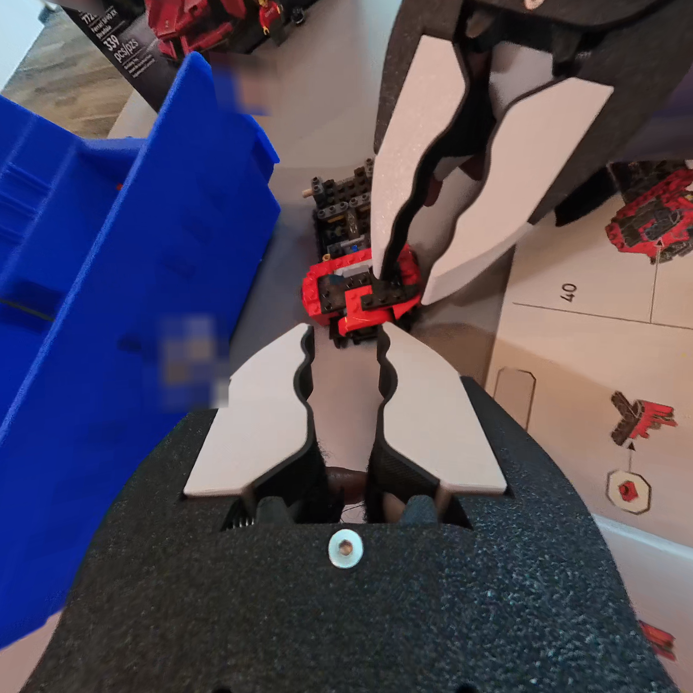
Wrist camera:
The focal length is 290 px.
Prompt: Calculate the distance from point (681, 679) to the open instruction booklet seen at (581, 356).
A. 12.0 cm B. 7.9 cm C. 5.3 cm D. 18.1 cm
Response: A

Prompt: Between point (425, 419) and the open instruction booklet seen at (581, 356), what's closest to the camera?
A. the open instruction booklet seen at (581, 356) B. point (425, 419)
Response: B

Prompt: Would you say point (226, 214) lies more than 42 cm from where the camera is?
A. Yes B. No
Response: B

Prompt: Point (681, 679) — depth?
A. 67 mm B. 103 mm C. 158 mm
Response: B

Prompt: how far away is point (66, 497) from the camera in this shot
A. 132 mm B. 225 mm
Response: A

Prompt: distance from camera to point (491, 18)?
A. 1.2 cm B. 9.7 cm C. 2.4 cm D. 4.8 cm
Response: B

